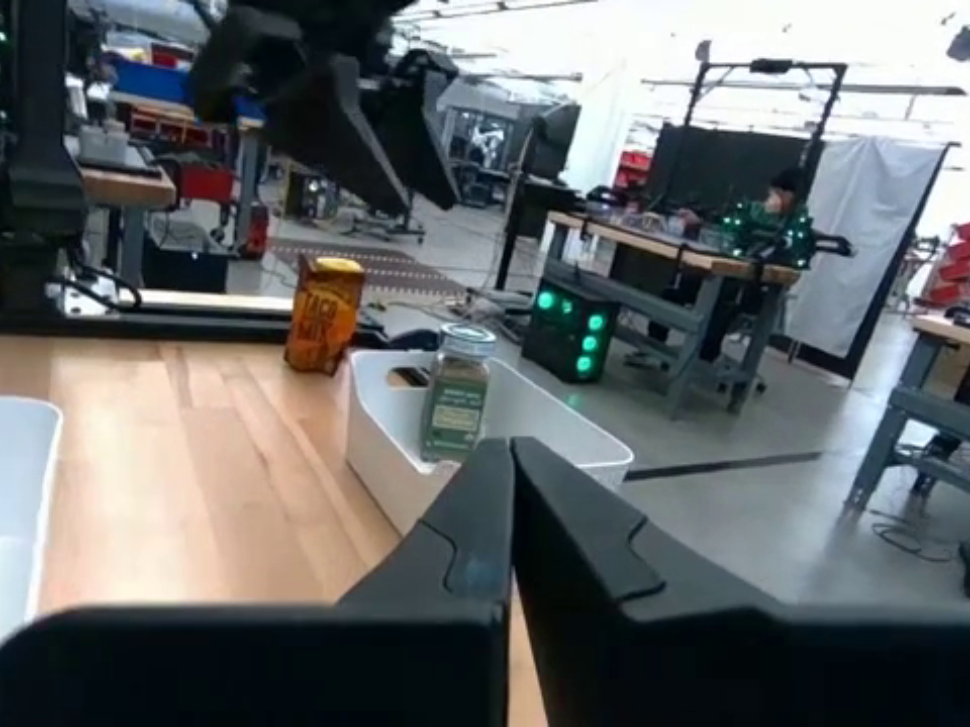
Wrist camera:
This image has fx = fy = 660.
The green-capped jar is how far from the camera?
approx. 20.2 in
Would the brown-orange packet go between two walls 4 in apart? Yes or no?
yes
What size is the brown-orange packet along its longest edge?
approx. 4.7 in
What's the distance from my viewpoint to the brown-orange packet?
approx. 26.2 in
